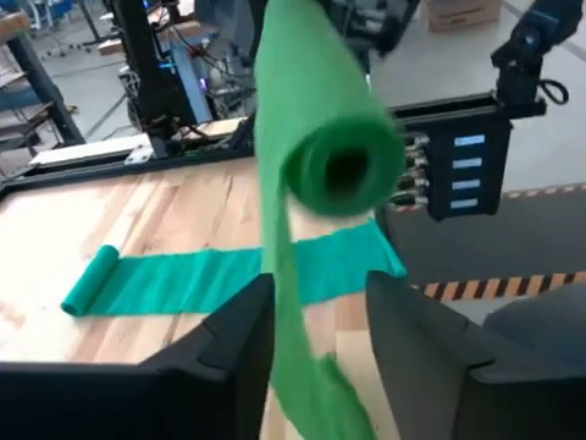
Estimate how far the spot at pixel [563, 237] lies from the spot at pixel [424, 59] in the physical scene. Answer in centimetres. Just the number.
213.9
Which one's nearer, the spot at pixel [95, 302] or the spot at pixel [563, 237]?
spot at pixel [95, 302]
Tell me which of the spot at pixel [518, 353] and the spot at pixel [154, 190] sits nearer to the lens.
spot at pixel [518, 353]
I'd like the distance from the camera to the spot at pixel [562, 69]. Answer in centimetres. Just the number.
246.2
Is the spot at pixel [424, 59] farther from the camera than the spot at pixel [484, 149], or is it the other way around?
spot at pixel [424, 59]
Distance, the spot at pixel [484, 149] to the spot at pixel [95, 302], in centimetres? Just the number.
63.6
